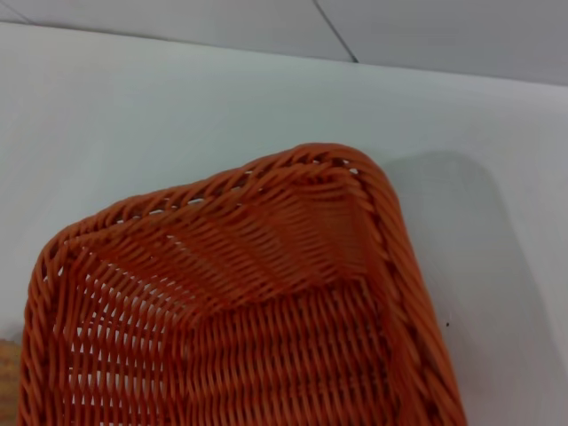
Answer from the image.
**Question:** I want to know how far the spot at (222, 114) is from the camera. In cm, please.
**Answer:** around 38.9 cm

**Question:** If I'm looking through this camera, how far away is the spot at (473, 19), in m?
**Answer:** around 0.265 m

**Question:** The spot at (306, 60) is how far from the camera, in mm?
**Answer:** around 370 mm

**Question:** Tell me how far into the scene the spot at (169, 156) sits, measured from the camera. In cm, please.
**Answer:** around 39.9 cm

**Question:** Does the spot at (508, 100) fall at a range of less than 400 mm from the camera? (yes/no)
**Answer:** yes

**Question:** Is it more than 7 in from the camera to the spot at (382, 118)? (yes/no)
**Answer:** yes

